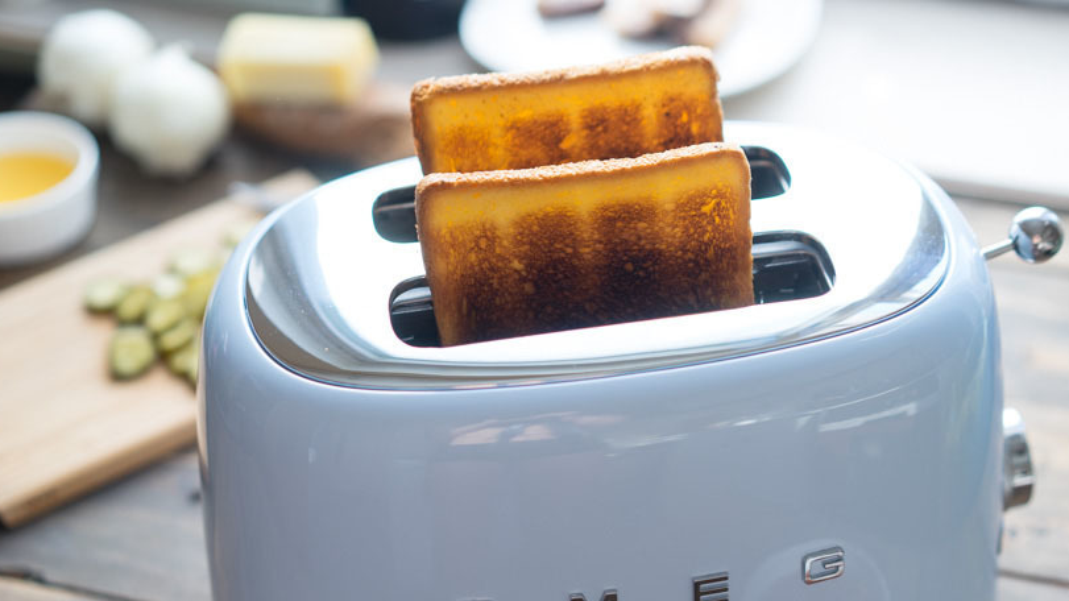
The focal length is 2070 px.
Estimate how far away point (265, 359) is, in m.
0.721
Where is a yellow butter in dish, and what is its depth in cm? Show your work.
Position in the image: (297, 58)
Opposite edges: (216, 58), (377, 59)
Apparent span = √((377 − 216)² + (59 − 58)²) = 161 px
Real span ≈ 8.8 cm
Depth = focal length × real span ÷ apparent span = 2070 × 8.8 ÷ 161 = 113.1 cm
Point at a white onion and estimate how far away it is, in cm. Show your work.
Position in the image: (169, 112)
Opposite edges: (166, 174), (174, 45)
Apparent span = √((174 − 166)² + (174 − 45)²) = 129 px
Real span ≈ 7.0 cm
Depth = focal length × real span ÷ apparent span = 2070 × 7.0 ÷ 129 = 112.3 cm
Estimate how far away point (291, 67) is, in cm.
112.8
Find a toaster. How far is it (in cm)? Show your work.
Position in the image: (606, 497)
Opposite edges: (211, 570), (1022, 431)
Apparent span = √((1022 − 211)² + (570 − 431)²) = 823 px
Real span ≈ 29.3 cm
Depth = focal length × real span ÷ apparent span = 2070 × 29.3 ÷ 823 = 73.7 cm
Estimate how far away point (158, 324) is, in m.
1.021
